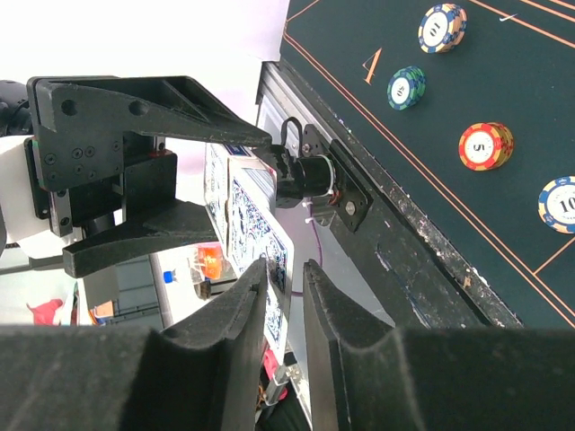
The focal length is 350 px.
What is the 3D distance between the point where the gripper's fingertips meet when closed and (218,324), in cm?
7.2

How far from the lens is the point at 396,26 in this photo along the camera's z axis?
391 millimetres

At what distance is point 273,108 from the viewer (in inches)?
28.34

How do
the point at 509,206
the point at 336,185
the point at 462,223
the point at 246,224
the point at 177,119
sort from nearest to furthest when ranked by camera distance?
the point at 246,224, the point at 177,119, the point at 509,206, the point at 462,223, the point at 336,185

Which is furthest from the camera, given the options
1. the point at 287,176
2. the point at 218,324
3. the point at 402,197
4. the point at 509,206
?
the point at 287,176

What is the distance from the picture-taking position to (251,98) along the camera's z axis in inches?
30.29

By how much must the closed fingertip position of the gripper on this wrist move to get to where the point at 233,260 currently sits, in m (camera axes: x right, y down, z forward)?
(-0.031, 0.005, 0.057)

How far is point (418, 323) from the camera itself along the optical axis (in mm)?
428

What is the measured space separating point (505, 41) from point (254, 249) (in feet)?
0.921

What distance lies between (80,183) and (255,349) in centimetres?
16.3

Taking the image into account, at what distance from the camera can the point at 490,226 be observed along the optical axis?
12.81 inches

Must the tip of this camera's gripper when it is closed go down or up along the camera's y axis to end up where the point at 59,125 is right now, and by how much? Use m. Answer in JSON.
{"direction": "up", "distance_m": 0.066}

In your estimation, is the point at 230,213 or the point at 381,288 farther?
the point at 381,288

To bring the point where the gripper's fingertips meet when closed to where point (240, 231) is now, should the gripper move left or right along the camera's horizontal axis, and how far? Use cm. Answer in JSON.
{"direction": "left", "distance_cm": 2.4}

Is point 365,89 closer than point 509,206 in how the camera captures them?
No

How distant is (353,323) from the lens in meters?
0.080

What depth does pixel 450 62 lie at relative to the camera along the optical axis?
1.106 feet

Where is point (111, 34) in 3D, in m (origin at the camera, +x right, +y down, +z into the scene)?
(-0.289, -0.303, 0.572)

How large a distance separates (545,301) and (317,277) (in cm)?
27.0

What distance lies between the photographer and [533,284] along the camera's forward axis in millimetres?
297

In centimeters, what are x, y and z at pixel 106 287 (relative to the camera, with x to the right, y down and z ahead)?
(-50.2, 19.0, 96.8)

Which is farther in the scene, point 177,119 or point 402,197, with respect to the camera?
point 402,197

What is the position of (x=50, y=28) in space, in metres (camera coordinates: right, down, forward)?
(-0.365, -0.294, 0.536)

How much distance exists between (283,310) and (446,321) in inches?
12.47

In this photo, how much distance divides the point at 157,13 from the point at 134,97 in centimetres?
49.0

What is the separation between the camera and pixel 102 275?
94.9 cm
